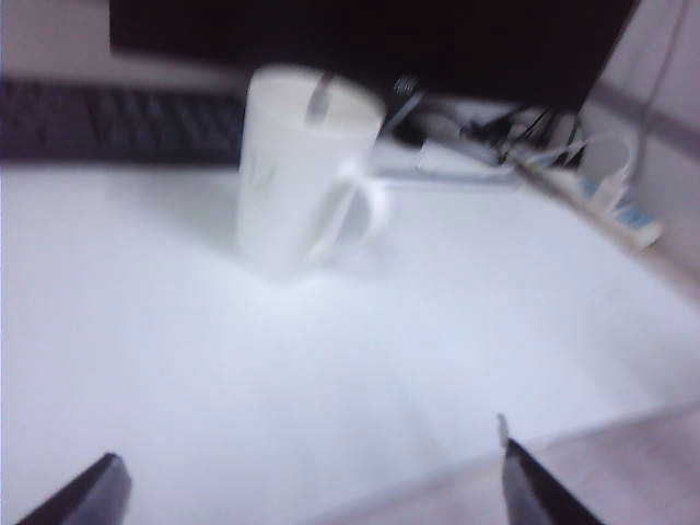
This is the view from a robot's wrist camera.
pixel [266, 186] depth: 302 millimetres
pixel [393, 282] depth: 383 millimetres
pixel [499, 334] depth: 367 millimetres
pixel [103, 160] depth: 392 millimetres
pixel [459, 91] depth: 547 millimetres
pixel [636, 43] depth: 757 millimetres
